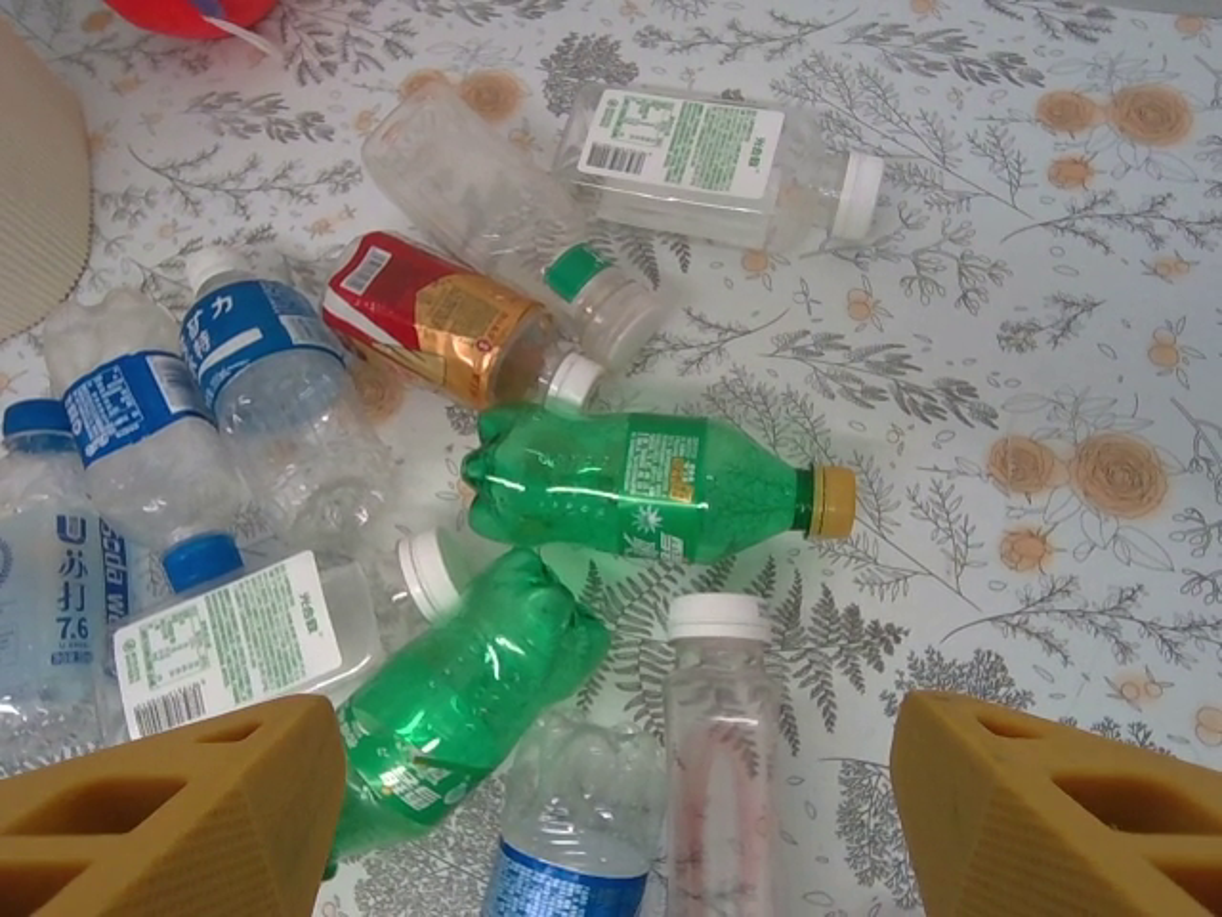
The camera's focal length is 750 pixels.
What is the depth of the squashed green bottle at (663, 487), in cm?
30.3
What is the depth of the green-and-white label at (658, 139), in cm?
36.9
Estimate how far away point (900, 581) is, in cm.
32.8
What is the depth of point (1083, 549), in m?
0.324
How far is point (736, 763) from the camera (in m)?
0.260
